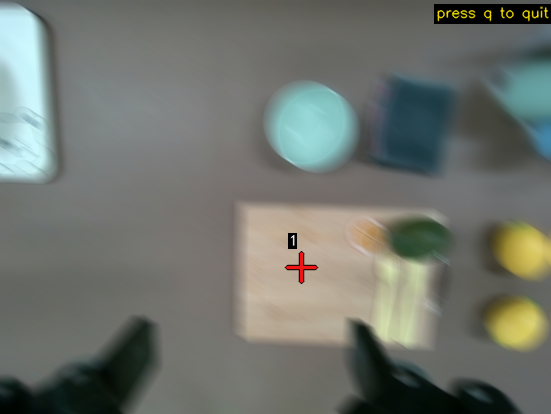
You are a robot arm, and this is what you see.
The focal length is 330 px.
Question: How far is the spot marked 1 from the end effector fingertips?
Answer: about 15.7 in

